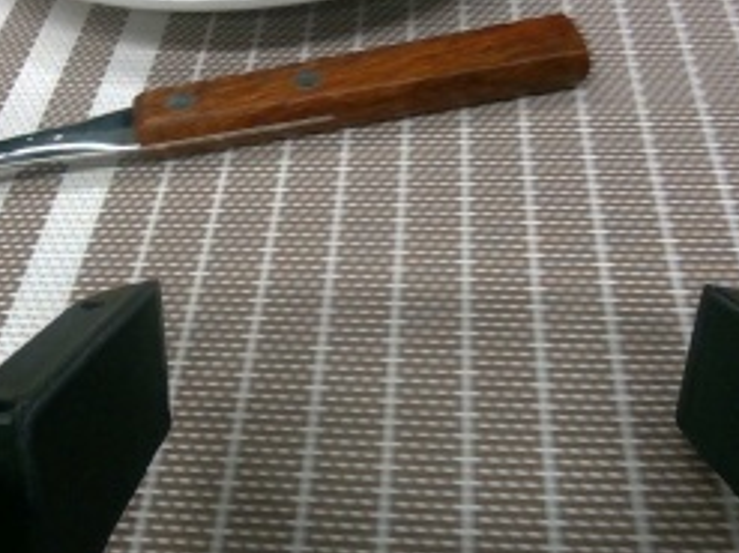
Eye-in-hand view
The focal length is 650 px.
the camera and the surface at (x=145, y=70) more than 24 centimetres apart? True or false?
False
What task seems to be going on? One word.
Reaching
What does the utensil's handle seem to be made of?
Wood with metal rivets
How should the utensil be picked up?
Grip it firmly around the middle of its brown handle.
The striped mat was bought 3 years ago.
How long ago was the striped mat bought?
The striped mat was bought 3 years ago.
